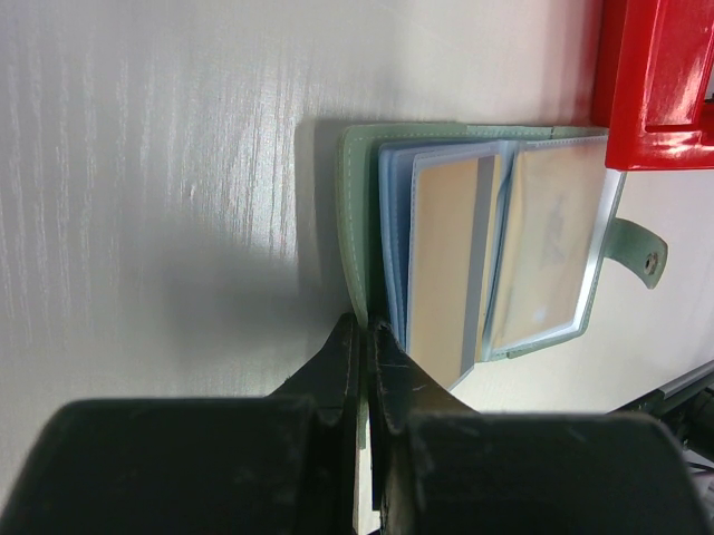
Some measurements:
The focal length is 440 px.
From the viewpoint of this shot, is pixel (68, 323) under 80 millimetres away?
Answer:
Nope
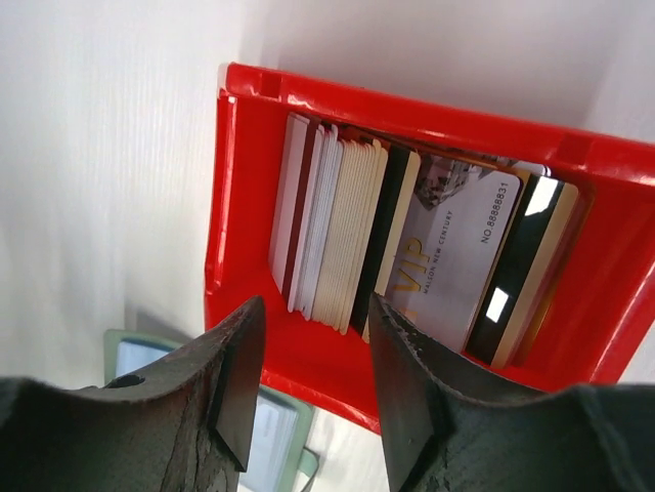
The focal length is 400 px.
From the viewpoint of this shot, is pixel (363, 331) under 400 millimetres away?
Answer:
Yep
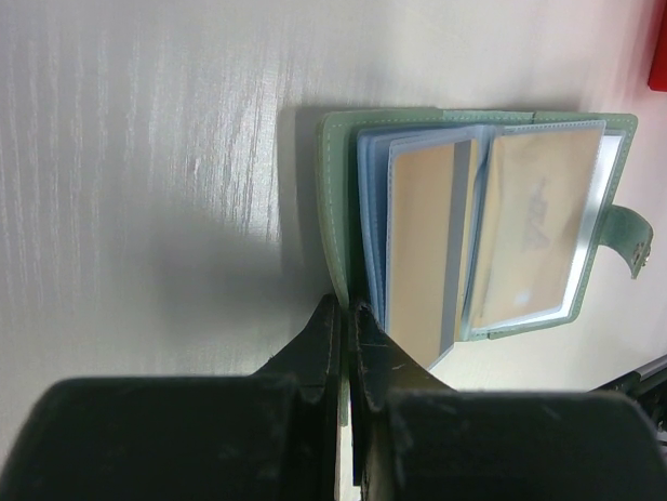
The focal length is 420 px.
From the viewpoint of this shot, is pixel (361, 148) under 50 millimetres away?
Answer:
Nope
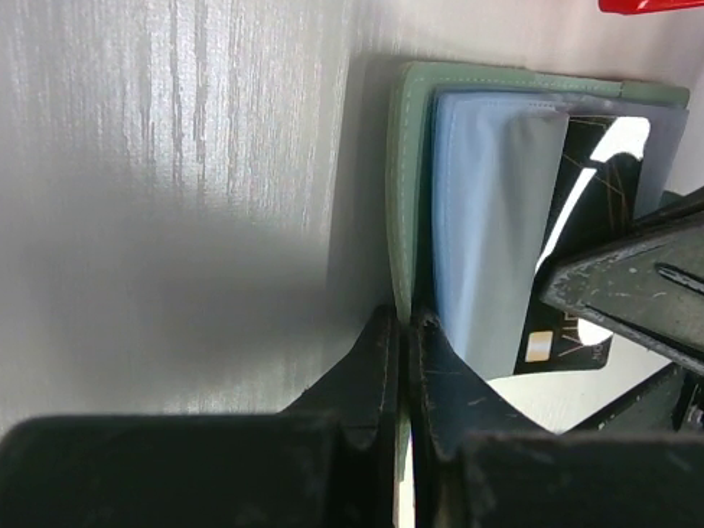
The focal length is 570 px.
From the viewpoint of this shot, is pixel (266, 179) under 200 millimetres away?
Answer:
Yep
